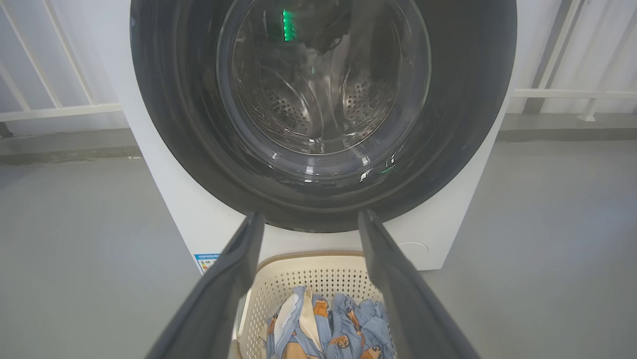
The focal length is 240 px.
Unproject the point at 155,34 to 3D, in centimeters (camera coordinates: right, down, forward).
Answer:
(-18.9, -16.2, 27.9)

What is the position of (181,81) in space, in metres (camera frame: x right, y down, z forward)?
(-0.176, -0.120, 0.318)

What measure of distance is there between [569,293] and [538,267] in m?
0.080

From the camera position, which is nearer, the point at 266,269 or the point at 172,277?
the point at 266,269

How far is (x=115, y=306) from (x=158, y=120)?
0.507 m

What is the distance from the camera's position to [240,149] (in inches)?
15.23

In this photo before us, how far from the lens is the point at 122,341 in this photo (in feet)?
1.594

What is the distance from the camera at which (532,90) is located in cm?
122.5

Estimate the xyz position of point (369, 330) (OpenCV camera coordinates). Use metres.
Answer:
(0.095, 0.282, 0.435)

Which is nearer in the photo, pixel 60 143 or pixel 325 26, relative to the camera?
pixel 325 26

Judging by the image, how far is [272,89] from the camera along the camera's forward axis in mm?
393

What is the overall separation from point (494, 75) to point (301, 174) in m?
0.311

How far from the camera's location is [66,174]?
106.1cm

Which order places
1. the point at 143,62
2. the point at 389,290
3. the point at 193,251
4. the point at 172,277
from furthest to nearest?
1. the point at 172,277
2. the point at 193,251
3. the point at 143,62
4. the point at 389,290

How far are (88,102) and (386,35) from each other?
134.7 cm

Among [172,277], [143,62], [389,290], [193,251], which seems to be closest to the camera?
[389,290]

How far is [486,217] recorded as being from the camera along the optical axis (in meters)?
0.772

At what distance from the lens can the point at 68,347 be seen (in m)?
0.471

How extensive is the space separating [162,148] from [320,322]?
0.414 meters

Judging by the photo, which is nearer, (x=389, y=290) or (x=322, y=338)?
(x=389, y=290)

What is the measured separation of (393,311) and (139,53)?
369 millimetres

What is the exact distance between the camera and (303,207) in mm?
424

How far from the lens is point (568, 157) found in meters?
1.069
